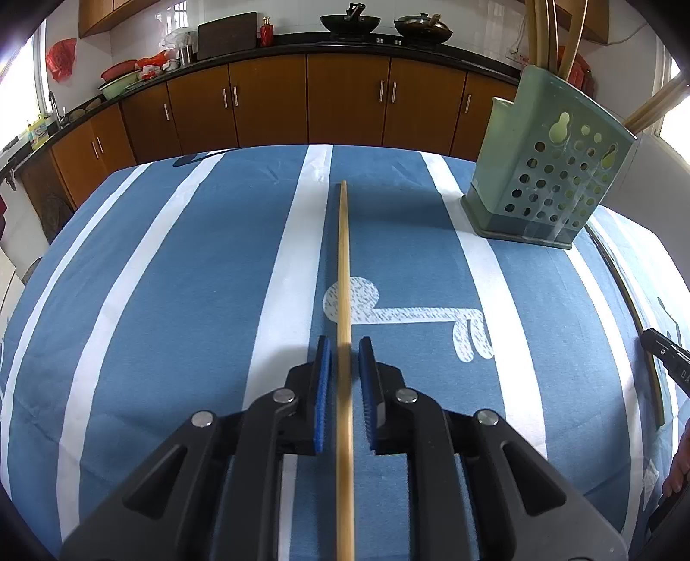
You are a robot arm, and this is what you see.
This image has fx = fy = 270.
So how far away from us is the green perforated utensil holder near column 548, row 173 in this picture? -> 145 mm
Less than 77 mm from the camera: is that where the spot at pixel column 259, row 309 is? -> No
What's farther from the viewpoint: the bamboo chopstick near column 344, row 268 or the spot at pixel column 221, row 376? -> The bamboo chopstick near column 344, row 268
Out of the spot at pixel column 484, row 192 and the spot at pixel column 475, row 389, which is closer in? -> The spot at pixel column 475, row 389
